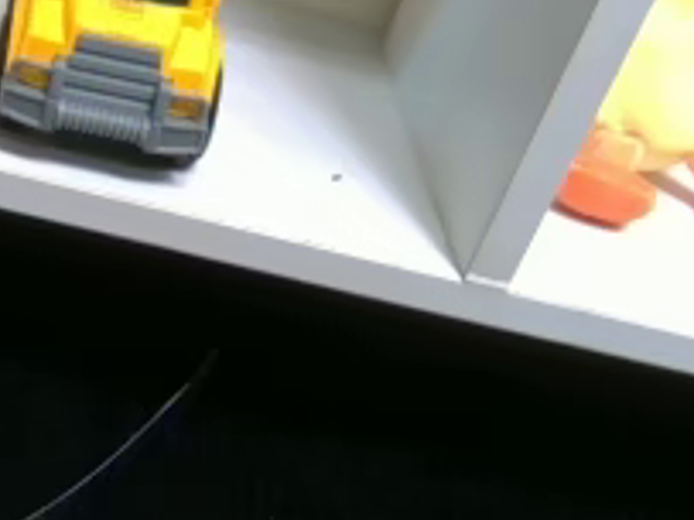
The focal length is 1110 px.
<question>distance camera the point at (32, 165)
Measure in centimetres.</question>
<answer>Approx. 29.3 centimetres</answer>
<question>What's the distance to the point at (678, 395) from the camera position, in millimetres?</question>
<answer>Approx. 499 millimetres</answer>
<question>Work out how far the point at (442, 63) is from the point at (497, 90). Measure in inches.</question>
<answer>Approx. 2.3 inches</answer>
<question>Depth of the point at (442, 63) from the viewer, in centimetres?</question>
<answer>Approx. 39.3 centimetres</answer>
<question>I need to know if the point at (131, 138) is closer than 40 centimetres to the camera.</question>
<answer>Yes</answer>
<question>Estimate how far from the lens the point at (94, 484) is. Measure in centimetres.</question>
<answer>Approx. 32.9 centimetres</answer>
